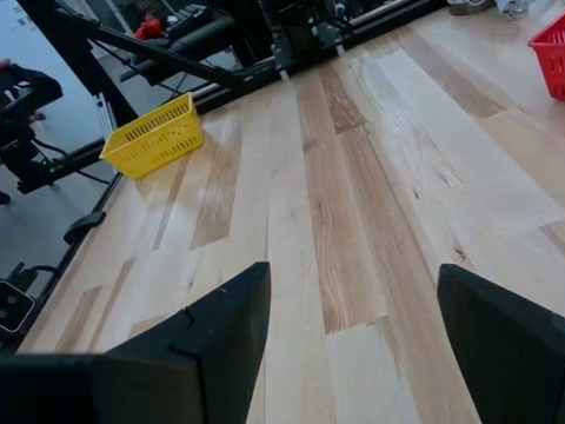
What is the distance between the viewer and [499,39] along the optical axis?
453 mm

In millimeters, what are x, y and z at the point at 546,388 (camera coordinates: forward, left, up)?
(58, -43, -29)

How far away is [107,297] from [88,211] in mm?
245

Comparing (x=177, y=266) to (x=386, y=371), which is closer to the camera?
(x=386, y=371)

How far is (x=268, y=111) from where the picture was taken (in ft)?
1.965

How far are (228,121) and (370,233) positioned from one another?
1.332 ft

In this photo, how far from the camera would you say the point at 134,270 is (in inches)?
16.41

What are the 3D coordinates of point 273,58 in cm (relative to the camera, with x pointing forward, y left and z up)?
(73.1, 1.5, 29.2)

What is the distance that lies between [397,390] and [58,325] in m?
0.348

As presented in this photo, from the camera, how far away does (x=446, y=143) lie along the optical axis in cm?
34.4

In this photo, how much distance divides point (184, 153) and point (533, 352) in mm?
595

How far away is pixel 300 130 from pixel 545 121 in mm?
280

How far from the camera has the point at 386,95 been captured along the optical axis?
47.0 centimetres

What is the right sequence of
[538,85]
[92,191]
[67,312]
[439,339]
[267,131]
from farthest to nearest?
1. [92,191]
2. [267,131]
3. [67,312]
4. [538,85]
5. [439,339]

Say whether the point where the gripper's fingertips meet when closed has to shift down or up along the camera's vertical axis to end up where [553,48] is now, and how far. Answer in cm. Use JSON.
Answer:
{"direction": "up", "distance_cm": 15.3}

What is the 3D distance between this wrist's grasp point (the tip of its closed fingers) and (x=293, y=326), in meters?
0.169

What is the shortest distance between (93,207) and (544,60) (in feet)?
1.984

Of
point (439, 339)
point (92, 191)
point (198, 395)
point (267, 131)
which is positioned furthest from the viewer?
point (92, 191)

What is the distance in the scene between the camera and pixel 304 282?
29.4 centimetres

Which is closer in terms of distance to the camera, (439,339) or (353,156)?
(439,339)

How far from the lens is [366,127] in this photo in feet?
1.413

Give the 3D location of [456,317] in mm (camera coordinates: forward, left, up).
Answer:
(89, -43, -26)

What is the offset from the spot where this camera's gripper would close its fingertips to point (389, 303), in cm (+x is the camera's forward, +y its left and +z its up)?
(13.7, -4.9, -4.1)

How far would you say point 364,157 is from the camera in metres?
0.386

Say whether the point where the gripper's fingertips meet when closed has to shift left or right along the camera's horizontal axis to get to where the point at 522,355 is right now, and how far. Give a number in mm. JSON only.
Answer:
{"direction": "right", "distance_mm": 22}

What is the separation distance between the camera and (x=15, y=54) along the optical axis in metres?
3.790
